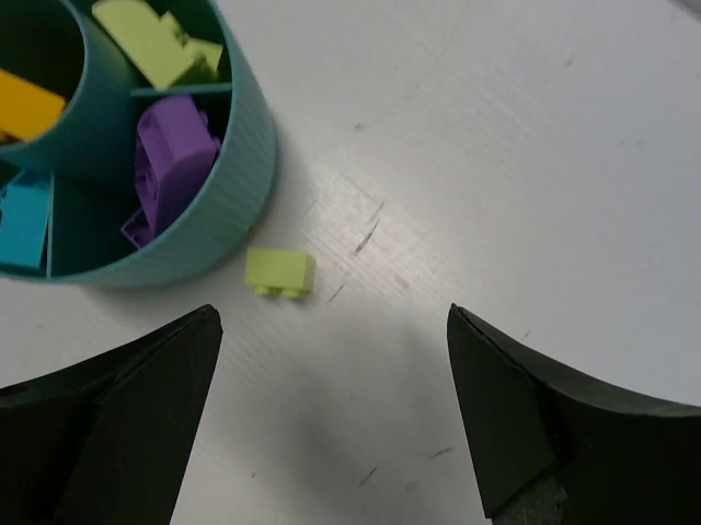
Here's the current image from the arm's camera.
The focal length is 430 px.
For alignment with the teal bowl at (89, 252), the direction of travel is left.
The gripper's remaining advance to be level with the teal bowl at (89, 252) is 0.04 metres.
